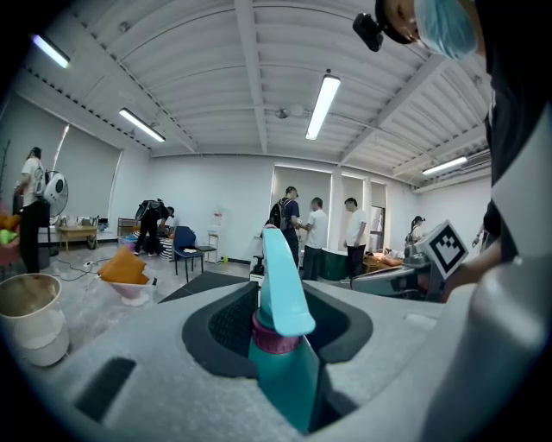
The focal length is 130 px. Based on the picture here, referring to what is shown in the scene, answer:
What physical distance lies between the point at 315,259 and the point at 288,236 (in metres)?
0.77

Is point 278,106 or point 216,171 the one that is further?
point 216,171

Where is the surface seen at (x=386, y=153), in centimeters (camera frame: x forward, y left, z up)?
(238.5, -264.7, 158.4)

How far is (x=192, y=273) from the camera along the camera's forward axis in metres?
2.04

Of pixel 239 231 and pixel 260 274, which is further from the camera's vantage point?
pixel 239 231

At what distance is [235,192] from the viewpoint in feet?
10.44

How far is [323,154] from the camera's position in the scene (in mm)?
3046

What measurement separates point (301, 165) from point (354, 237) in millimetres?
2244

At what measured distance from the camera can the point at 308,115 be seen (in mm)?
1704

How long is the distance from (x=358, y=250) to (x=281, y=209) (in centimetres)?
160.4

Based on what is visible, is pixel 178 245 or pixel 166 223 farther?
pixel 166 223

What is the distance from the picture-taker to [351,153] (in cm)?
252.0

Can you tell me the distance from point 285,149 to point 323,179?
4.306ft

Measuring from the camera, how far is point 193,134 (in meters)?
2.52

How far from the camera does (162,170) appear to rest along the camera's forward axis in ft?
10.29

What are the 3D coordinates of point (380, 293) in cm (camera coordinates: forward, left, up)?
(15.4, -16.1, -11.6)

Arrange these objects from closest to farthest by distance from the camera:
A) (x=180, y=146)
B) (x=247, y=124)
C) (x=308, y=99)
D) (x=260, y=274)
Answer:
(x=260, y=274) → (x=308, y=99) → (x=247, y=124) → (x=180, y=146)

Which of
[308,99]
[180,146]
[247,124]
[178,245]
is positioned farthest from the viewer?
[180,146]

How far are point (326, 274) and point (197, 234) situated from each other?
3.26 metres

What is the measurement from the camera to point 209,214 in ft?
10.25

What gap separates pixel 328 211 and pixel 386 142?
2.16m

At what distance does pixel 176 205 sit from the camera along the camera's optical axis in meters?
3.10

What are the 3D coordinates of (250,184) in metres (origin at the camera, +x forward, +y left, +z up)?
(3.214, 0.673, 0.880)
